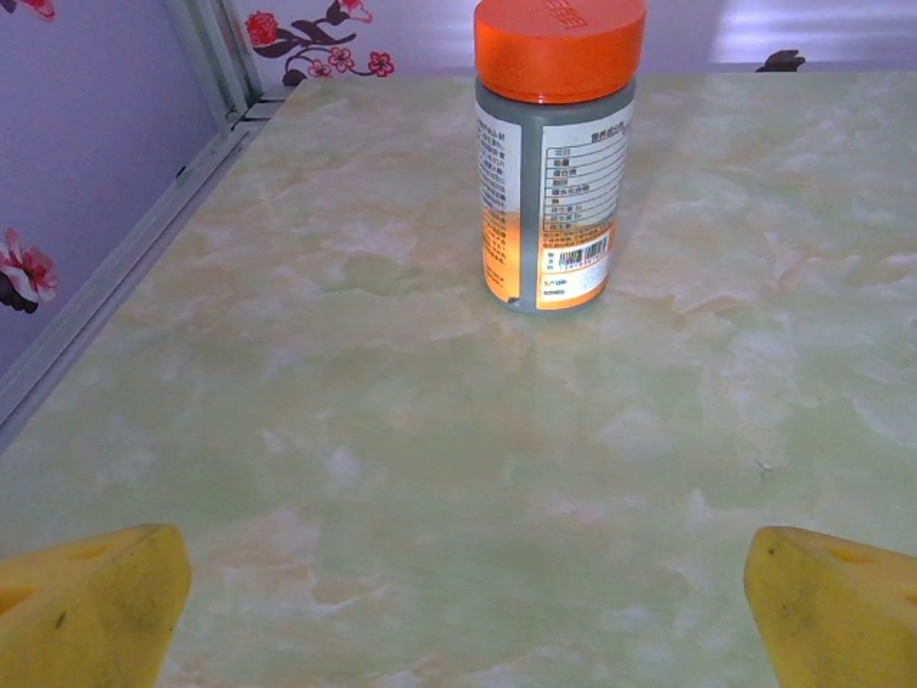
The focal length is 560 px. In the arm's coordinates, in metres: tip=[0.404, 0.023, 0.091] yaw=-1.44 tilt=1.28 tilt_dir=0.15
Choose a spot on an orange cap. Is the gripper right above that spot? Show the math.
Orange cap: at (542, 50)
Spot straight below the gripper: (486, 653)
Gap right in the image ~ 0.023 m
Gap up in the image ~ 0.123 m
Image right, in the arm's axes = (cos(yaw), sin(yaw)) = (cos(-1.44), sin(-1.44)) = (0.130, -0.991)
Image up, in the arm's axes = (-sin(yaw), cos(yaw)) = (0.991, 0.130)
Move = gap right * image right + gap up * image up = 0.023 * (0.130, -0.991) + 0.123 * (0.991, 0.130) = (0.125, -0.007) m
Target = tip + move = (0.404, 0.023) + (0.125, -0.007) = (0.529, 0.016) m
Distance to move = sqrt(0.125**2 + (-0.007)**2) = 0.125 m
Lined up (within 0.02 m)? 0.125 >= 0.02, so no
